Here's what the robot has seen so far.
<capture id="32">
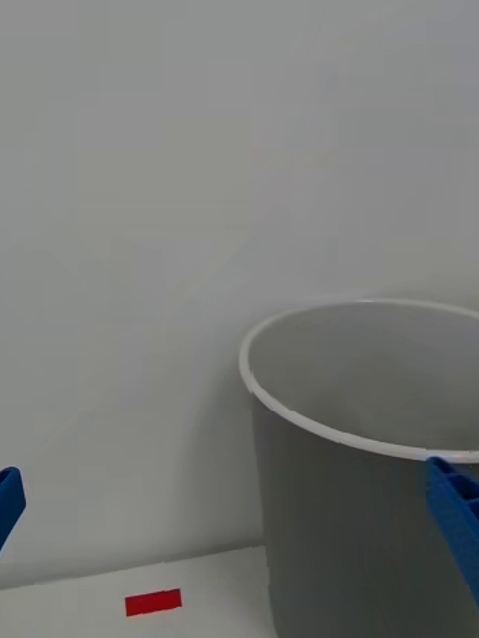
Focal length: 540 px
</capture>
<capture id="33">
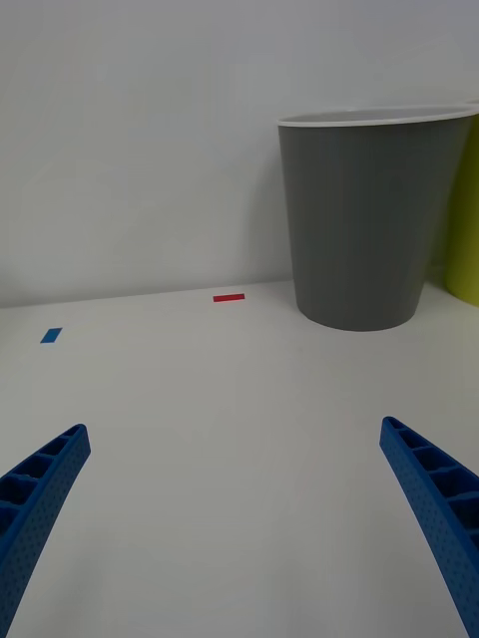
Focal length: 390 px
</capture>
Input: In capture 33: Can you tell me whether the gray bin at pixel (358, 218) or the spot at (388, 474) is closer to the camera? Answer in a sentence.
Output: Between the gray bin at pixel (358, 218) and the spot at (388, 474), the one closer to the camera is the spot at (388, 474).
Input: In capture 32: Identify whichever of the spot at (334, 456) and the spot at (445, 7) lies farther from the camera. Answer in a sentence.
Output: Looking at the spot at (334, 456) and the spot at (445, 7), the one further back is the spot at (445, 7).
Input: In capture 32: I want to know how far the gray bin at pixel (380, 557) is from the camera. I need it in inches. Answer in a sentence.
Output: The depth of the gray bin at pixel (380, 557) is 11.4 inches.
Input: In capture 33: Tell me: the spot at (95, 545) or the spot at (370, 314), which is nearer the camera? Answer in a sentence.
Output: Of the two, the spot at (95, 545) and the spot at (370, 314), the one nearest the camera is the spot at (95, 545).
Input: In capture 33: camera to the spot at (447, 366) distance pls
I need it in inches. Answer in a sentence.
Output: By my estimate, the spot at (447, 366) is 15.8 inches from the camera.
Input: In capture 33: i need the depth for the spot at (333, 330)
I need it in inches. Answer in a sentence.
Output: From the lens, the spot at (333, 330) is about 18.8 inches away.
